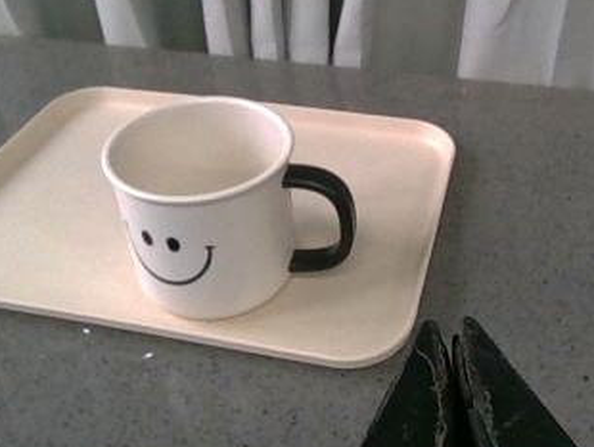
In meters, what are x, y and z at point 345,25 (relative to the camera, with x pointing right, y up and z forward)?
(0.040, 0.162, 0.616)

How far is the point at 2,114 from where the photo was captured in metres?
0.615

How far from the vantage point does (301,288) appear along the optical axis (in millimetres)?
431

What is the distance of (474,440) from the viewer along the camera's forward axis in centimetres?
8.0

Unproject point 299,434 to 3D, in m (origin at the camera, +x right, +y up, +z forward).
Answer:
(0.002, -0.096, 0.358)

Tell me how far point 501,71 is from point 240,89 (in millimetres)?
212

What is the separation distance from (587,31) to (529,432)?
0.541m

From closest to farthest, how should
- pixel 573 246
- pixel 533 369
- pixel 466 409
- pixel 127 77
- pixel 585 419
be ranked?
pixel 466 409
pixel 585 419
pixel 533 369
pixel 573 246
pixel 127 77

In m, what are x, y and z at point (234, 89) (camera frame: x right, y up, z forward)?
(-0.049, 0.110, 0.625)

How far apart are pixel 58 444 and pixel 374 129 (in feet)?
0.976

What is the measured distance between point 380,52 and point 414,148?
0.135 meters

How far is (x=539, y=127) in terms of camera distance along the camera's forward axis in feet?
1.805

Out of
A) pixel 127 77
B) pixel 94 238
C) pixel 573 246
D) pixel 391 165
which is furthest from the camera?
pixel 127 77

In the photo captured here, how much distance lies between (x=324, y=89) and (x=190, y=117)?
0.209 m

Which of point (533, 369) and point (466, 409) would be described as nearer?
point (466, 409)

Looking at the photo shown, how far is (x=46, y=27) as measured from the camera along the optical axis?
74.1cm

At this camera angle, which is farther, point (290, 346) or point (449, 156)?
point (449, 156)

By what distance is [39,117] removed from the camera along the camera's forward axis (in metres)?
0.579

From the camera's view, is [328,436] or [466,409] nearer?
[466,409]

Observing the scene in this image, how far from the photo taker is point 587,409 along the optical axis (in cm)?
35.2

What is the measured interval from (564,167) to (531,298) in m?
0.135

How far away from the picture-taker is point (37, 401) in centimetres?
38.7

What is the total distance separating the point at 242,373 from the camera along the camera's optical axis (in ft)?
1.279
